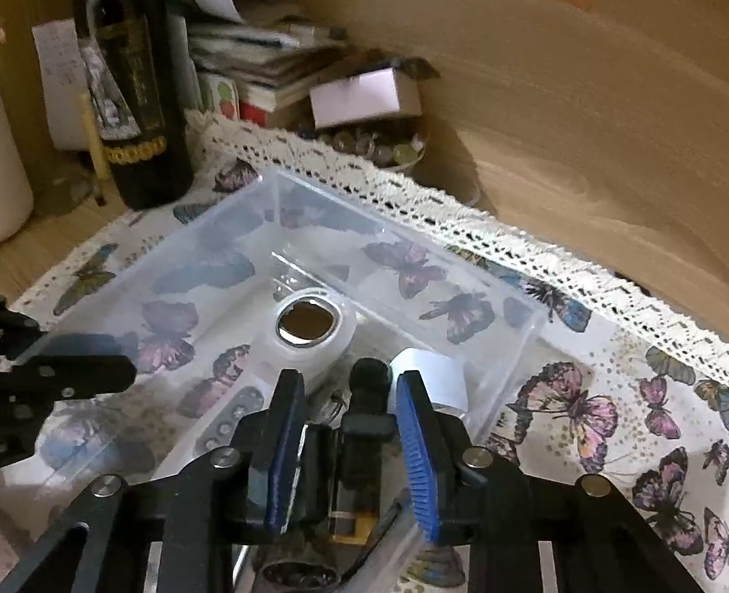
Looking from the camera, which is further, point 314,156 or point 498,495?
point 314,156

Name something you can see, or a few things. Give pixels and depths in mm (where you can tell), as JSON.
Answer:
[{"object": "white cap", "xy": [436, 373], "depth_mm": 183}, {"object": "clear plastic bin", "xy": [421, 274]}, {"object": "small box", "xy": [364, 97], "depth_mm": 272}, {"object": "black clip microphone", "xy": [368, 425], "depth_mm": 166}, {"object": "dark wine bottle", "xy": [130, 56], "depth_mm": 204}]

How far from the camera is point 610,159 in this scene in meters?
0.274

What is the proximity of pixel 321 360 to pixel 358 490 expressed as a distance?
0.062 metres

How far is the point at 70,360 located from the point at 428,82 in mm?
332

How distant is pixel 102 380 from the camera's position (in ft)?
0.467

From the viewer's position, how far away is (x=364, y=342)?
231 millimetres

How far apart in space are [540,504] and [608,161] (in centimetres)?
31.2

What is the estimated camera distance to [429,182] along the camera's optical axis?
349 mm

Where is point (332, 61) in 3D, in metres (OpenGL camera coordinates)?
(-0.025, 0.198, -0.292)

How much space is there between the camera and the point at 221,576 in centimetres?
4.9

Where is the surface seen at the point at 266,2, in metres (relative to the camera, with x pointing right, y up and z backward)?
(-0.087, 0.269, -0.282)

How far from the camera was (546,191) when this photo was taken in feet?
1.064

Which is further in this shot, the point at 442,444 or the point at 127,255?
the point at 127,255

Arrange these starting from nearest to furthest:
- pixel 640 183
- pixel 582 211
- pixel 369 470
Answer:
pixel 369 470
pixel 640 183
pixel 582 211

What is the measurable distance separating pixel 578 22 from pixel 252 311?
0.319 meters

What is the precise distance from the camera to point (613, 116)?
25.1 cm

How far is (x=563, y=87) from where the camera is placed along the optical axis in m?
0.257
